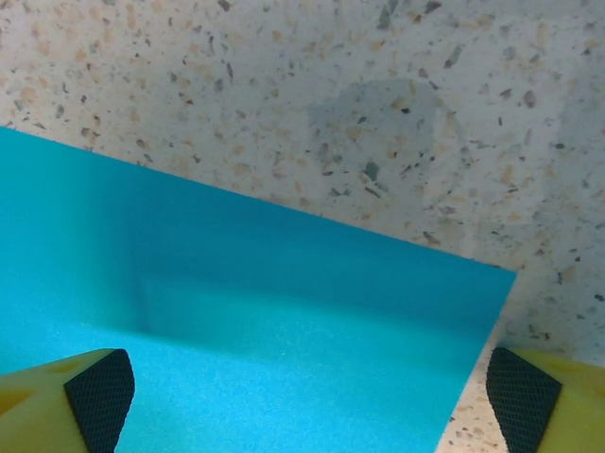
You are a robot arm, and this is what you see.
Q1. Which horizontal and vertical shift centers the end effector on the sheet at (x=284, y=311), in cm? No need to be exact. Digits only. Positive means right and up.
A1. -1, 1

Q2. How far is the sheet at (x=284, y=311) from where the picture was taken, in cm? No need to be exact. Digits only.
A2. 10

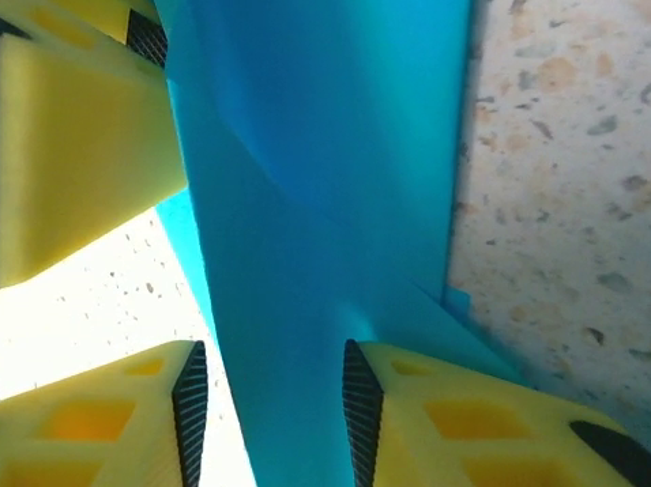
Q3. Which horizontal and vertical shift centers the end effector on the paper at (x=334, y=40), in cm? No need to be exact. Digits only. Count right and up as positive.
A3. 1, 5

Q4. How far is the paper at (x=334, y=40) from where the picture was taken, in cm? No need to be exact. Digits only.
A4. 10

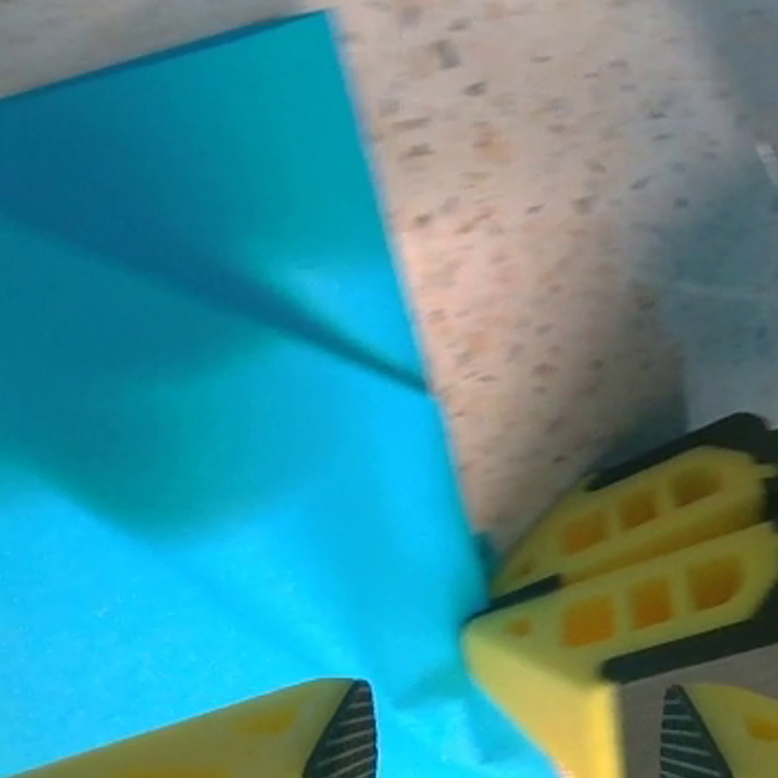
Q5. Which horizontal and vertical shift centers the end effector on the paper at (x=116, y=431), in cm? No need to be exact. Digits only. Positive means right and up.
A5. -5, 2

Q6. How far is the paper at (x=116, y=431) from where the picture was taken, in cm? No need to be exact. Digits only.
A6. 11

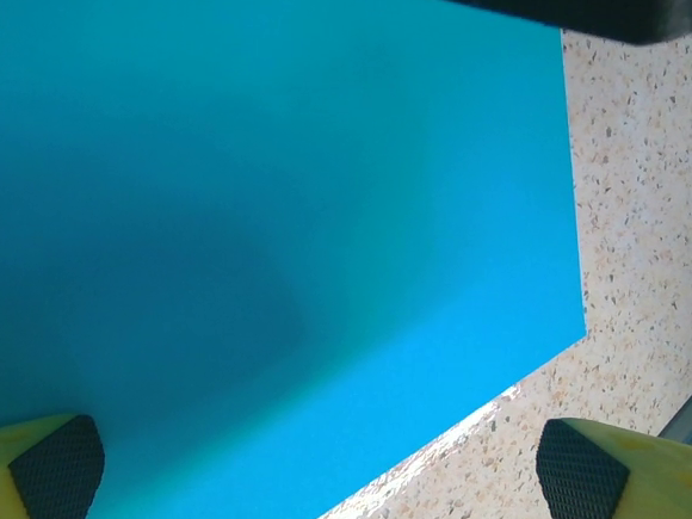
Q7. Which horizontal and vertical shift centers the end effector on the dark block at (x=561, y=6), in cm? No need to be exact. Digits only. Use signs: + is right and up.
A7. 3, 8

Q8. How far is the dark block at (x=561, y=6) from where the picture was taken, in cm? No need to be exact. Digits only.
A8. 6

